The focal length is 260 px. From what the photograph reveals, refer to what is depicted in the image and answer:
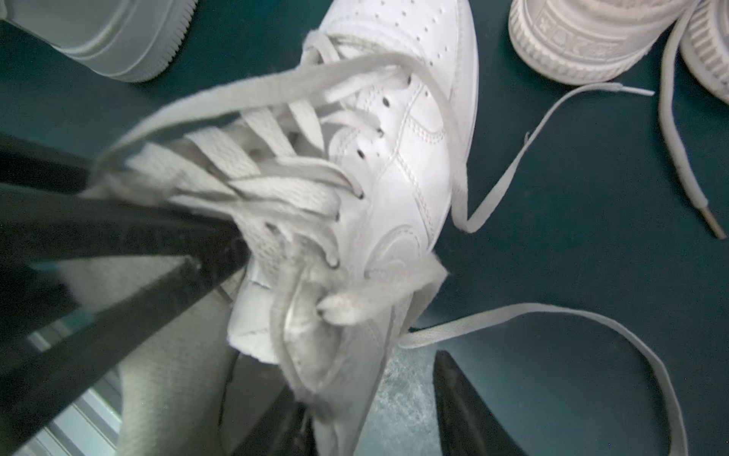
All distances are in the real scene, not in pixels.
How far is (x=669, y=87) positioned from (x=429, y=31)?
0.497 ft

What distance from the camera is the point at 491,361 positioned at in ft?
0.51

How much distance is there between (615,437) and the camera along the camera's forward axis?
144 millimetres

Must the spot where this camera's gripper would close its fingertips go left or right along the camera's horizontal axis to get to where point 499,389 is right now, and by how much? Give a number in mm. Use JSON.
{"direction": "right", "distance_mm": 79}

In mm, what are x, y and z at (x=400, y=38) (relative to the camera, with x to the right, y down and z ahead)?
(14, -76, 112)

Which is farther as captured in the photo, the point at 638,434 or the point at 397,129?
the point at 638,434

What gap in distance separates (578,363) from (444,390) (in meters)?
0.12

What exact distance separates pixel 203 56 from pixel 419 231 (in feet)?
0.73

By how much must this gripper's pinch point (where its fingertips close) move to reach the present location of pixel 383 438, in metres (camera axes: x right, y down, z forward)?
(0.010, 0.076, 0.068)

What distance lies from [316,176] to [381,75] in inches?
1.99

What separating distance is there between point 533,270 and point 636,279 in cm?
5.5

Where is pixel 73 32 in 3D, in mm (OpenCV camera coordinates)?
(-190, -116, 165)

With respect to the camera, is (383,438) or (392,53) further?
(383,438)

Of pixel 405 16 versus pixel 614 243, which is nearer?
pixel 405 16

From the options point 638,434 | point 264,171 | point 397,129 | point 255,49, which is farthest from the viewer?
point 255,49

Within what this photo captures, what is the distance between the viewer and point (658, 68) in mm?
153

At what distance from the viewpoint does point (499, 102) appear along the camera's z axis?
166 mm

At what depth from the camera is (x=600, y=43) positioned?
128 millimetres

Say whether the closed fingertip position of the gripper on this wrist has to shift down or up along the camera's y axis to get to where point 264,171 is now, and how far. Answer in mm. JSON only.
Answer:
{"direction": "up", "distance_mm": 66}

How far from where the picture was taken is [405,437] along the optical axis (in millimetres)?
161

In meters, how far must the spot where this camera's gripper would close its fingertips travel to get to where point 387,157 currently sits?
0.08

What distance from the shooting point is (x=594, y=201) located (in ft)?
0.50

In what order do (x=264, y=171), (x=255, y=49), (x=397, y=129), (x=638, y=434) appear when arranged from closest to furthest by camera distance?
(x=264, y=171) < (x=397, y=129) < (x=638, y=434) < (x=255, y=49)

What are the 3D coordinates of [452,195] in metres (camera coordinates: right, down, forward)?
(0.043, -0.014, 0.129)

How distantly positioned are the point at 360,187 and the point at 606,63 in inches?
6.07

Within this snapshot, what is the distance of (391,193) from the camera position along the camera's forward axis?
0.10 meters

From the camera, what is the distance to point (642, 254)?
148mm
